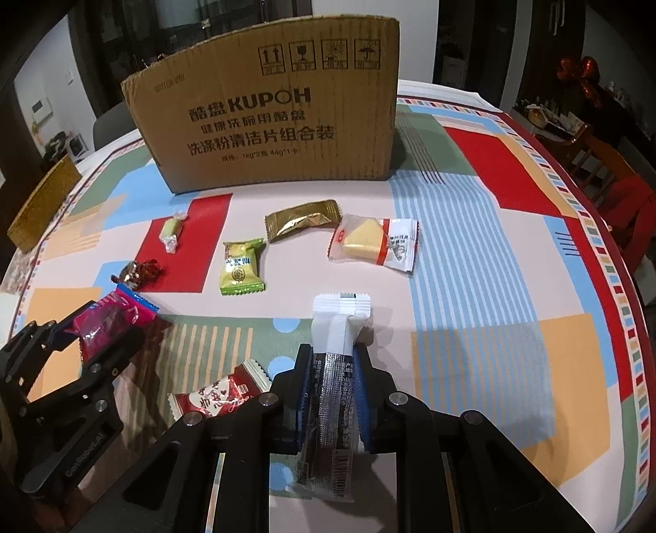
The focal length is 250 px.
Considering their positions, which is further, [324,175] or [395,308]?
[324,175]

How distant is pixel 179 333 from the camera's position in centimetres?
15.0

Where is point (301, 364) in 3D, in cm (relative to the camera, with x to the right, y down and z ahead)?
(-1.2, 3.2, 9.6)

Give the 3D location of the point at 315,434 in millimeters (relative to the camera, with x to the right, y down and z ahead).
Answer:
(-6, 60, 87)

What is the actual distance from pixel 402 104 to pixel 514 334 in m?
0.399

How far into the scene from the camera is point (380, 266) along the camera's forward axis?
0.168 m

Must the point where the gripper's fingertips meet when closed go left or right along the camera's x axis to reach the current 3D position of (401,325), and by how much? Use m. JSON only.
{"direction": "right", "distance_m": 0.041}

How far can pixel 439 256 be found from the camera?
0.171 meters

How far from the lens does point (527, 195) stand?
20.9cm

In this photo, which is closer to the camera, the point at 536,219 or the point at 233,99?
the point at 233,99

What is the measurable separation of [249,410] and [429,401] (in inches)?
3.91

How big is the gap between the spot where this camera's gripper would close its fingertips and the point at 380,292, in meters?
0.052

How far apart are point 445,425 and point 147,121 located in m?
0.289

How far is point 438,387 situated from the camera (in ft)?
0.410

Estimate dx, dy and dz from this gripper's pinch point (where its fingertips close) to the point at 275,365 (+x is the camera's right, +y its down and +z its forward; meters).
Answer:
(-0.033, 0.011, 0.009)

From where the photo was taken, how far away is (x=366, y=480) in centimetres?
10.2

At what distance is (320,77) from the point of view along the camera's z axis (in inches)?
5.21

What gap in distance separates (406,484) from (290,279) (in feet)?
0.464

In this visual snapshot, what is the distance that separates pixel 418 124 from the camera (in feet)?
0.966

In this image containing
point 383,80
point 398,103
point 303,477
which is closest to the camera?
point 303,477

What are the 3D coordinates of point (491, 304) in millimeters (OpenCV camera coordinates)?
(109, 15, 148)

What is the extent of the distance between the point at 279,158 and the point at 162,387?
202 mm

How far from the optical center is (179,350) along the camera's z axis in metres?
0.144

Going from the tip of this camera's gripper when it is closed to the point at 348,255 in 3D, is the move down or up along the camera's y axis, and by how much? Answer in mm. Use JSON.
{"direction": "up", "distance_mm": 55}

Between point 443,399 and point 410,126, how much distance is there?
331 millimetres

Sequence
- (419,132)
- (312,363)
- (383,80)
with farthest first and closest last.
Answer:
(419,132) > (383,80) > (312,363)

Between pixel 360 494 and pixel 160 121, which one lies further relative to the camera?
pixel 160 121
